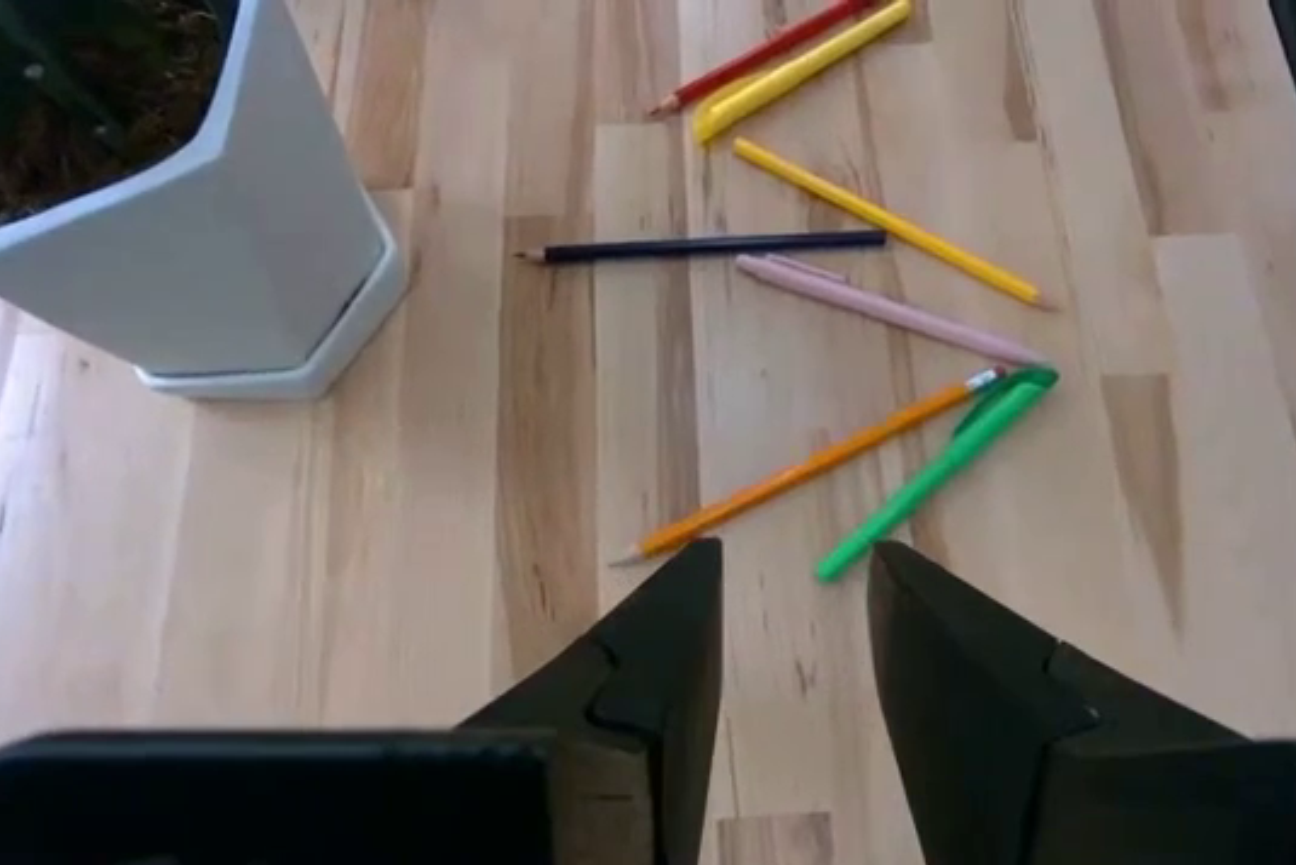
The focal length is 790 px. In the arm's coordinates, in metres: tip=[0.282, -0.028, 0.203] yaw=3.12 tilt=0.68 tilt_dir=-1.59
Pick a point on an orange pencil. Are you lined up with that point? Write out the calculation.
Orange pencil: pixel (805, 468)
Going straight down, the gripper lands at: (767, 666)
Error right in the picture ≈ 0.016 m
Error up in the picture ≈ 0.081 m
Picture right, in the arm's axes = (cos(yaw), sin(yaw)) = (cos(3.12), sin(3.12)) = (-1.000, 0.022)
Picture up, in the arm's axes = (-sin(yaw), cos(yaw)) = (-0.022, -1.000)
Move = error right × picture right + error up × picture up = 0.016 × (-1.000, 0.022) + 0.081 × (-0.022, -1.000) = (-0.018, -0.081) m
Target = tip + move = (0.282, -0.028) + (-0.018, -0.081) = (0.264, -0.109) m
Distance to move = √((-0.018)² + (-0.081)²) = 0.083 m
Lined up (within 0.02 m)? 0.083 ≥ 0.02, so no
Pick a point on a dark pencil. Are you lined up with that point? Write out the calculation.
Dark pencil: pixel (710, 243)
Going straight down, the gripper lands at: (767, 666)
Error right in the picture ≈ -0.025 m
Error up in the picture ≈ 0.192 m
Picture right, in the arm's axes = (cos(yaw), sin(yaw)) = (cos(3.12), sin(3.12)) = (-1.000, 0.022)
Picture up, in the arm's axes = (-sin(yaw), cos(yaw)) = (-0.022, -1.000)
Move = error right × picture right + error up × picture up = -0.025 × (-1.000, 0.022) + 0.192 × (-0.022, -1.000) = (0.021, -0.193) m
Target = tip + move = (0.282, -0.028) + (0.021, -0.193) = (0.303, -0.221) m
Distance to move = √(0.021² + (-0.193)²) = 0.194 m
Lined up (within 0.02 m)? 0.194 ≥ 0.02, so no
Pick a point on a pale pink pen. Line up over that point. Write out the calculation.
Pale pink pen: pixel (890, 308)
Going straight down, the gripper lands at: (767, 666)
Error right in the picture ≈ 0.058 m
Error up in the picture ≈ 0.157 m
Picture right, in the arm's axes = (cos(yaw), sin(yaw)) = (cos(3.12), sin(3.12)) = (-1.000, 0.022)
Picture up, in the arm's axes = (-sin(yaw), cos(yaw)) = (-0.022, -1.000)
Move = error right × picture right + error up × picture up = 0.058 × (-1.000, 0.022) + 0.157 × (-0.022, -1.000) = (-0.061, -0.156) m
Target = tip + move = (0.282, -0.028) + (-0.061, -0.156) = (0.221, -0.184) m
Distance to move = √((-0.061)² + (-0.156)²) = 0.168 m
Lined up before moving (within 0.02 m)? 0.168 ≥ 0.02, so no
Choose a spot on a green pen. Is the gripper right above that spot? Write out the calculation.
Green pen: pixel (938, 468)
Going straight down, the gripper lands at: (767, 666)
Error right in the picture ≈ 0.074 m
Error up in the picture ≈ 0.081 m
Picture right, in the arm's axes = (cos(yaw), sin(yaw)) = (cos(3.12), sin(3.12)) = (-1.000, 0.022)
Picture up, in the arm's axes = (-sin(yaw), cos(yaw)) = (-0.022, -1.000)
Move = error right × picture right + error up × picture up = 0.074 × (-1.000, 0.022) + 0.081 × (-0.022, -1.000) = (-0.076, -0.079) m
Target = tip + move = (0.282, -0.028) + (-0.076, -0.079) = (0.206, -0.107) m
Distance to move = √((-0.076)² + (-0.079)²) = 0.110 m
Lined up (within 0.02 m)? 0.110 ≥ 0.02, so no
